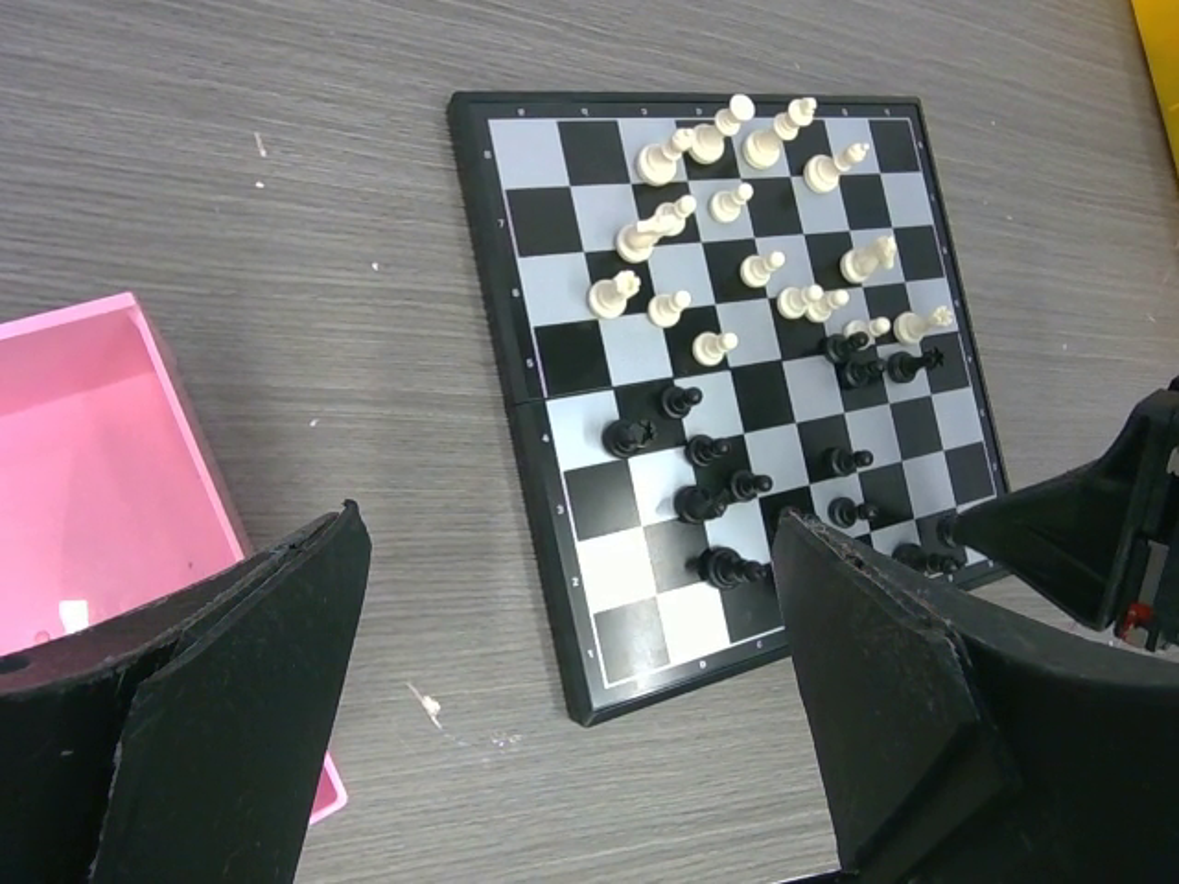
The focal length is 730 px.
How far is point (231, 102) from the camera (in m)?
0.296
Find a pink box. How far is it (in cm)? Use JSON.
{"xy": [116, 514], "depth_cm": 26.3}
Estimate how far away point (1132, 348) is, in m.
0.491
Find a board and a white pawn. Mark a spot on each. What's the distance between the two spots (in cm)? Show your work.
Board: pixel (645, 634), depth ~ 31.9 cm
White pawn: pixel (820, 174), depth ~ 37.8 cm
Gap across the image ~ 24.6 cm
Depth gap = 37.8 - 31.9 = 5.9 cm
Total distance = sqrt(gap across the image**2 + depth gap**2) = sqrt(24.6**2 + 5.9**2) = 25.3 cm
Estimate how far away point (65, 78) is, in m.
0.275
